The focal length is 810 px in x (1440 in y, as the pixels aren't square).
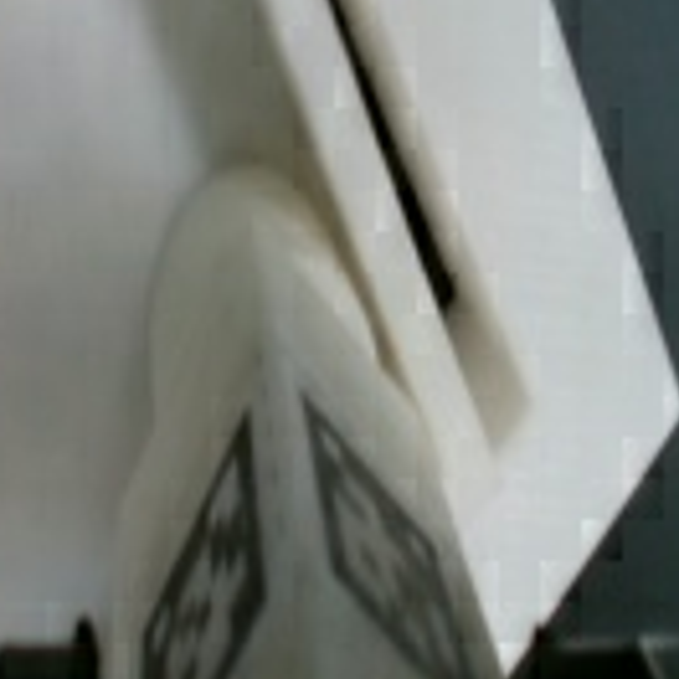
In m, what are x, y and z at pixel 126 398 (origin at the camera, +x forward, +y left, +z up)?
(0.137, 0.037, -0.006)

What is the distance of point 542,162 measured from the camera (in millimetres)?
120

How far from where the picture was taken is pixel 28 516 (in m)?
0.137

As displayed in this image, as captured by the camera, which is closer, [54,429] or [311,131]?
[311,131]

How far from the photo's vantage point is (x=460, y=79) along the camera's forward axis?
0.374 feet

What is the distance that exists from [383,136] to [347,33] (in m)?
0.010

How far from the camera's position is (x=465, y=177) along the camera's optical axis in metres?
0.117

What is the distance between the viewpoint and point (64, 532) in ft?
0.455

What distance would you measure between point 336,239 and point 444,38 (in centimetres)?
2.2

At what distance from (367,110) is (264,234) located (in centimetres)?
2.3

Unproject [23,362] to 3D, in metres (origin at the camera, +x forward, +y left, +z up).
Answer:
(0.131, 0.052, -0.002)

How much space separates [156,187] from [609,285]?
71 mm

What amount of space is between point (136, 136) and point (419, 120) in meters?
0.047

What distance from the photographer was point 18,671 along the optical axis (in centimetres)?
7.8

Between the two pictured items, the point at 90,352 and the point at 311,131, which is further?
the point at 90,352

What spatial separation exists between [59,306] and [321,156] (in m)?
0.049

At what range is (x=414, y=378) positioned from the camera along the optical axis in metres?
0.121

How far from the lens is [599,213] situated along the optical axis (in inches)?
4.89

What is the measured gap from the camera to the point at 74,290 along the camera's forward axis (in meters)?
0.131

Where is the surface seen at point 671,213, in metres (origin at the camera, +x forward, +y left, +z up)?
(0.161, -0.063, 0.014)
